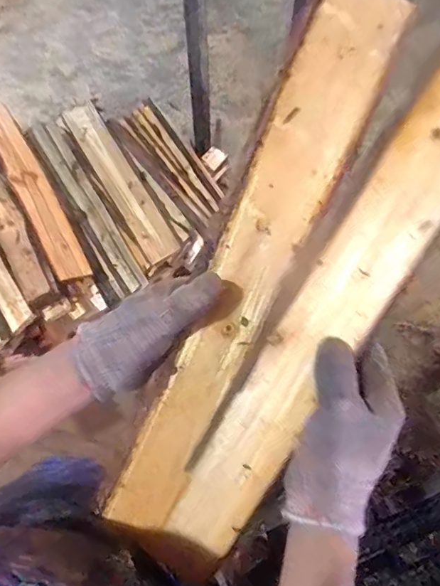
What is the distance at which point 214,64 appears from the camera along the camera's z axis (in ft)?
6.352

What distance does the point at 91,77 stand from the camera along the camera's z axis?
6.519ft

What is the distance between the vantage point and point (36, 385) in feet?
1.171

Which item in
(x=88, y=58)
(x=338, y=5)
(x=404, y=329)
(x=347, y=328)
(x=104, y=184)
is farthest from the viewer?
(x=88, y=58)

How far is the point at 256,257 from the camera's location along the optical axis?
0.384 m

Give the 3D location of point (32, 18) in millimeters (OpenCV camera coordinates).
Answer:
(-761, -1066, 1992)

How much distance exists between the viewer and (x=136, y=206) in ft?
3.769

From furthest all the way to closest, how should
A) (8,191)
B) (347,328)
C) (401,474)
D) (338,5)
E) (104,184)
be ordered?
(104,184) → (8,191) → (401,474) → (338,5) → (347,328)

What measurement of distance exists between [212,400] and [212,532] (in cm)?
11.4

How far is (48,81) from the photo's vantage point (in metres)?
1.958

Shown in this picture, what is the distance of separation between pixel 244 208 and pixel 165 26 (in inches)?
75.54

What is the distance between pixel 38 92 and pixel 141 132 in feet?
2.949

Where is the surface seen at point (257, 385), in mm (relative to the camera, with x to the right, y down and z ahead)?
(30, 76, 345)

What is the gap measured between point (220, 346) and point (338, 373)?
0.111 meters

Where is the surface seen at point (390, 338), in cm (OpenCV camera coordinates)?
(58.1, 17.1, 154.0)

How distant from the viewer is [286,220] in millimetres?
388

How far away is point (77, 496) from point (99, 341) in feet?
0.503

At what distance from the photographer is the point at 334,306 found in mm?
336

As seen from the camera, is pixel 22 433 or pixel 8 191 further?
pixel 8 191

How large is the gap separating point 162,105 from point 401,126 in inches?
70.73

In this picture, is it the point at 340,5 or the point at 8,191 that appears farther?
the point at 8,191

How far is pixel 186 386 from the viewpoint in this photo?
38.7 centimetres

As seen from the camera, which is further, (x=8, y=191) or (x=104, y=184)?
(x=104, y=184)
